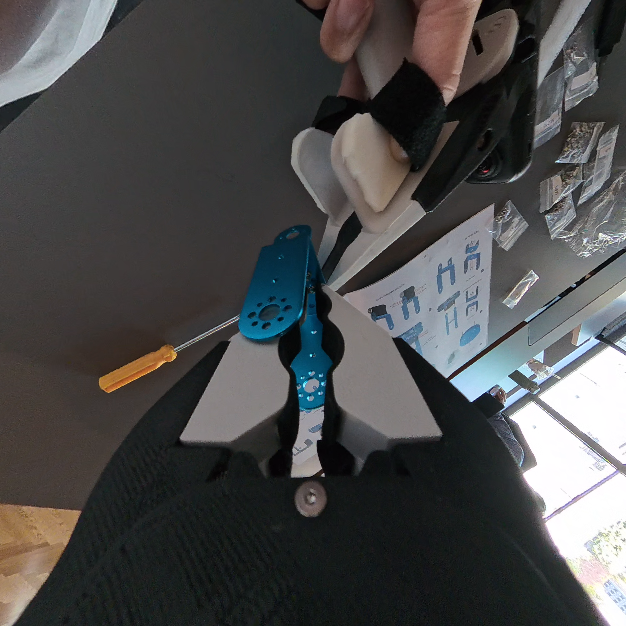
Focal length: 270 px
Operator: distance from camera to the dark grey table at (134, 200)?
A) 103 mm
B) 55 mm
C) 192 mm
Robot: C) 192 mm
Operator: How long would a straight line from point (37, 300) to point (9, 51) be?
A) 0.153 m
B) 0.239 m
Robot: A) 0.153 m
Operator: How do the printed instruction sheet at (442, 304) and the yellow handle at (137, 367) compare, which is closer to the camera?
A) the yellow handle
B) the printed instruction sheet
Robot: A) the yellow handle
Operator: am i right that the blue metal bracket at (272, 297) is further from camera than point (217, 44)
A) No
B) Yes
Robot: A) No
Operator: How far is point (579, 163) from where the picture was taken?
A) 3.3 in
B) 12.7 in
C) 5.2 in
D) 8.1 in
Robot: B) 12.7 in
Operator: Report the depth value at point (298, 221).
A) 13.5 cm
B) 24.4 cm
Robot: B) 24.4 cm
